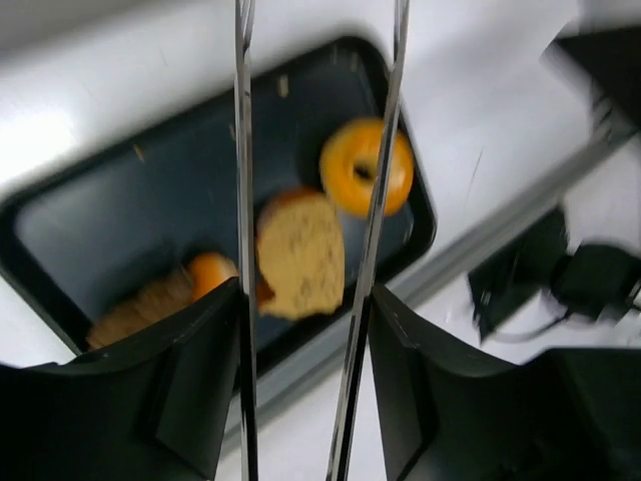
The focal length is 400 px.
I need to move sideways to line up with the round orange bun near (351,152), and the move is 3 cm to the right.
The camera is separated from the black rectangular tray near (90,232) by 29 cm.
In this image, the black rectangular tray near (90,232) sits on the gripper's left.
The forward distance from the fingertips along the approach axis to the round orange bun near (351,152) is 19 cm.
